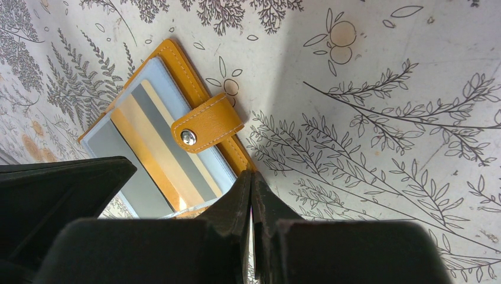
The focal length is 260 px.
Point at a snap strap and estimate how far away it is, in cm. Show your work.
Position in the image: (205, 123)
Edges: (194, 108), (216, 143)
Size in pixels = √((216 − 194)² + (143 − 108)²) = 41 px
Real size ≈ 2.1 cm
Depth = focal length × real size ÷ size in pixels = 260 × 2.1 ÷ 41 = 13.3 cm
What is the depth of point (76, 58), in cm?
19.2
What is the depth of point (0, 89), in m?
0.285
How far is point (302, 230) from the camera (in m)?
0.033
